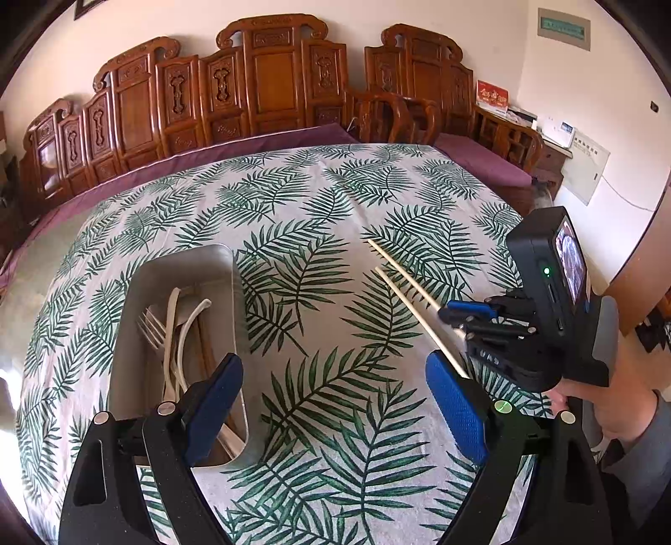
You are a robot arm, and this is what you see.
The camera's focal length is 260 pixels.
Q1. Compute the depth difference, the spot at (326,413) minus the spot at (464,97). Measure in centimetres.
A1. around -89.1 cm

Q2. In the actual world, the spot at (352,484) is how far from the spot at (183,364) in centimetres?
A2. around 18.7 cm

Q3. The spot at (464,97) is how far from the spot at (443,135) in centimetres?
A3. around 38.9 cm

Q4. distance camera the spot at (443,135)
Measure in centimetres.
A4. around 110.4 cm

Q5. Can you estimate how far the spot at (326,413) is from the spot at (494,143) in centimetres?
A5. around 153.2 cm

